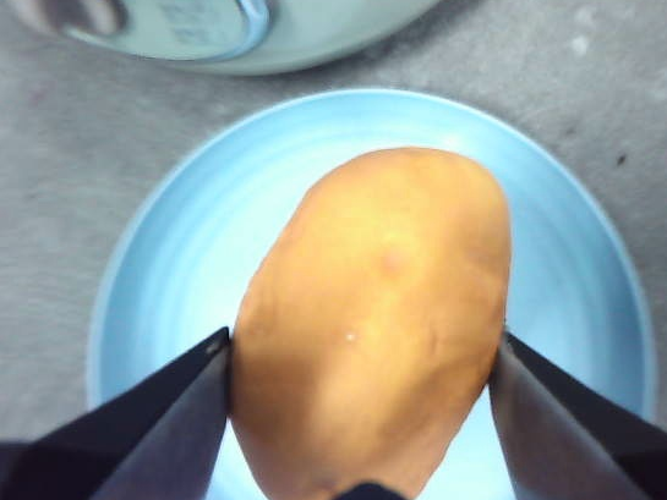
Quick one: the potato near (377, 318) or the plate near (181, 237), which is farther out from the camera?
plate

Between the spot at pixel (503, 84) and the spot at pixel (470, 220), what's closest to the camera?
spot at pixel (470, 220)

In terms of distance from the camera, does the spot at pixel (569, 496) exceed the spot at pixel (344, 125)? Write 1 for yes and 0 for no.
0

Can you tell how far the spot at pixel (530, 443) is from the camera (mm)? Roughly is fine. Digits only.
103

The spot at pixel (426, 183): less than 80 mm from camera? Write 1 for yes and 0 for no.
0

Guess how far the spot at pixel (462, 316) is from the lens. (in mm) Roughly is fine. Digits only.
106

